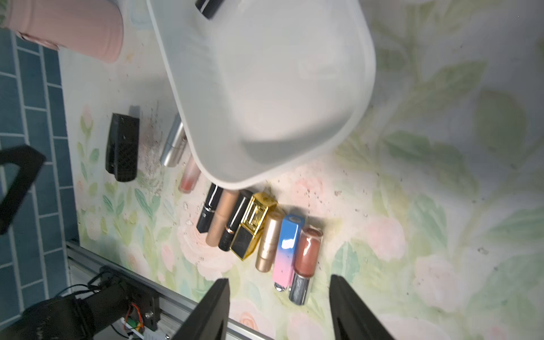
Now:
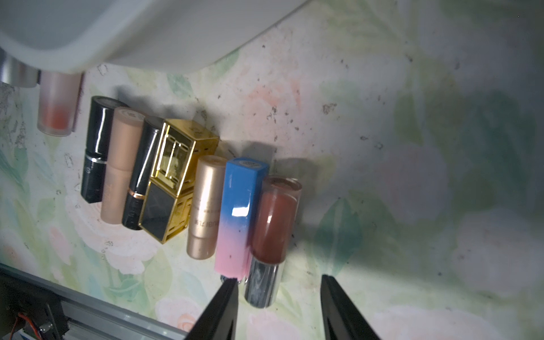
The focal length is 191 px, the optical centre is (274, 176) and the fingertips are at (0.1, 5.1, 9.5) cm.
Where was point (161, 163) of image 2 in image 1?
[248, 216]
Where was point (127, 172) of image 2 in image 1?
[225, 217]
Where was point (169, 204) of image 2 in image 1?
[249, 238]
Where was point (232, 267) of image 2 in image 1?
[282, 277]
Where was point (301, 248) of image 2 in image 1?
[323, 270]
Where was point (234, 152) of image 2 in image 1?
[285, 210]
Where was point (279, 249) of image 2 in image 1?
[310, 269]
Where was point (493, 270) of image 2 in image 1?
[438, 293]
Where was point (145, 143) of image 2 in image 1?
[238, 203]
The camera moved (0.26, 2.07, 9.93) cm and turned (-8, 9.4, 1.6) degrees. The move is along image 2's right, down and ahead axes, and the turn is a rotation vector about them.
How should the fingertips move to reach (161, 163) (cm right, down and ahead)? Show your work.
Same point in image 1: (248, 216)
Lens distortion: small
Without the rotation = (248, 216) rotated by (8, -9.4, -1.6) degrees = (217, 191)
Disparity in x = 217 - 161 = 56 px
Pixels from centre = 217 - 274 = -57 px
Depth = (focal length * move right - pixels from centre * move ahead) / disparity = (191 * 0.26 - (-57) * 9.93) / 56 = (49.66 - (-566.01)) / 56 = 615.67 / 56 = 11.0 cm
Right of the camera = (x - centre x) * depth / focal length = (161 - 274) * 11.0 / 191 = -6.5 cm
Down from the camera = (y - centre y) * depth / focal length = (163 - 176) * 11.0 / 191 = -0.7 cm
Offset = (right, down, depth) - fingertips = (-6.5, -0.7, 11.0) - (0.1, 5.1, 9.5) = (-6.6, -5.8, 1.5) cm
Between the fingers? no
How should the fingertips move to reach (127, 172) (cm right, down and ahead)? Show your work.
Same point in image 1: (225, 217)
Lens distortion: small
Without the rotation = (225, 217) rotated by (8, -9.4, -1.6) degrees = (192, 193)
Disparity in x = 192 - 127 = 65 px
Pixels from centre = 192 - 274 = -82 px
Depth = (focal length * move right - pixels from centre * move ahead) / disparity = (191 * 0.26 - (-82) * 9.93) / 65 = (49.66 - (-814.26)) / 65 = 863.92 / 65 = 13.3 cm
Right of the camera = (x - centre x) * depth / focal length = (127 - 274) * 13.3 / 191 = -10.2 cm
Down from the camera = (y - centre y) * depth / focal length = (172 - 176) * 13.3 / 191 = -0.3 cm
Offset = (right, down, depth) - fingertips = (-10.2, -0.3, 13.3) - (0.1, 5.1, 9.5) = (-10.3, -5.4, 3.8) cm
Between the fingers? no
